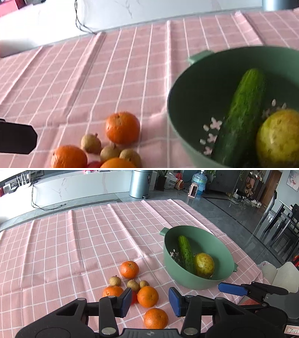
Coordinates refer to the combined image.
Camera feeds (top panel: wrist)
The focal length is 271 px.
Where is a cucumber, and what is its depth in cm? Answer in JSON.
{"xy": [241, 117], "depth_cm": 26.2}
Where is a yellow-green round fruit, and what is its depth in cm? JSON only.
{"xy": [285, 143], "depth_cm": 23.0}
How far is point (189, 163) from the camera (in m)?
0.300
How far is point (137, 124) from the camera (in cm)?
33.2
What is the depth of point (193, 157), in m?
0.220
